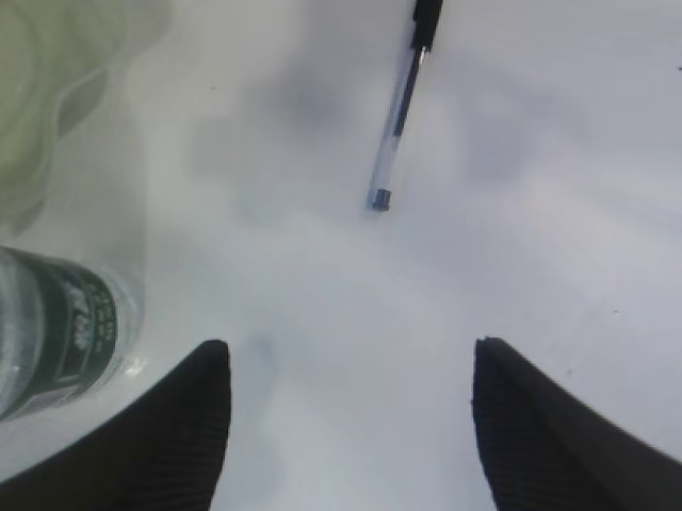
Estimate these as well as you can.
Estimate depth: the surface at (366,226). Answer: About 9.8in.
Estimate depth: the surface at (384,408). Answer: About 9.2in.
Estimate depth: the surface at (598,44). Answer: About 10.4in.
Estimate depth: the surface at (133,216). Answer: About 9.8in.
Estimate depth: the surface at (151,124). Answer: About 10.1in.
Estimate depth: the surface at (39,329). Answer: About 6.2in.
